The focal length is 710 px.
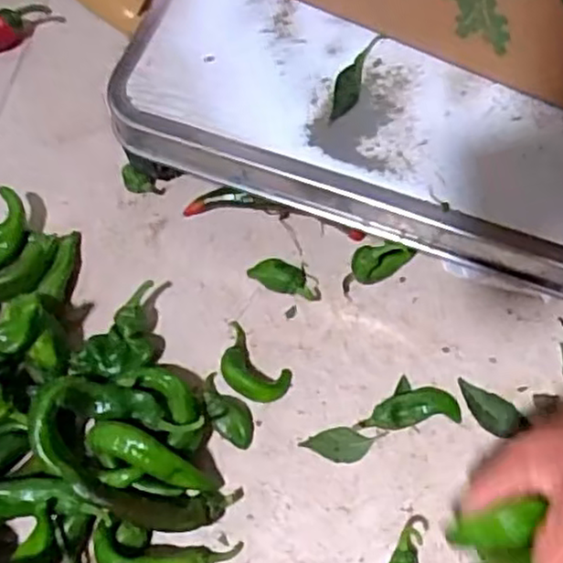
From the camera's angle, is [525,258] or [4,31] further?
[4,31]

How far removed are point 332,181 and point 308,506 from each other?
19.7 cm

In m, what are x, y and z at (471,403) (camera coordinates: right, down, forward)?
(0.121, 0.078, 0.446)

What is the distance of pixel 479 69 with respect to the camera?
434 millimetres

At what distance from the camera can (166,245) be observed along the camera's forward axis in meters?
0.503

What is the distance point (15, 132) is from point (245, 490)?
31.2cm

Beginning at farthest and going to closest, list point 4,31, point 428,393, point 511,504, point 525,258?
1. point 4,31
2. point 428,393
3. point 525,258
4. point 511,504

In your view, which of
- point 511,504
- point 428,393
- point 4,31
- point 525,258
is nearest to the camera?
point 511,504

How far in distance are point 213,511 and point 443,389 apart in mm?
166

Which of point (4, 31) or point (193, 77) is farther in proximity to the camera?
point (4, 31)

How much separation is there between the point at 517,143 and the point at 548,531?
226mm

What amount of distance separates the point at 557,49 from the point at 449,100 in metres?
0.067

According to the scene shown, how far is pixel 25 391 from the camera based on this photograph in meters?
0.443

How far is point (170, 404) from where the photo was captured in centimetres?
43.4

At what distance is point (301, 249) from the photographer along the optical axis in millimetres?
496

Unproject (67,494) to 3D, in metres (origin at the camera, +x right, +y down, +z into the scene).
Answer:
(-0.122, 0.122, 0.398)

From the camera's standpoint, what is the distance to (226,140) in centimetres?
43.6

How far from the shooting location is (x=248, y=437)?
0.440 m

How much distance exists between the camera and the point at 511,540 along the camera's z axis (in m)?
0.332

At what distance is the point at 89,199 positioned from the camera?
523mm

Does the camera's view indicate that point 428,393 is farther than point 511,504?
Yes

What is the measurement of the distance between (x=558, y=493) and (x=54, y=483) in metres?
0.274

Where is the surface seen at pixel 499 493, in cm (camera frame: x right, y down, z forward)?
(10.9, 10.6, 34.4)
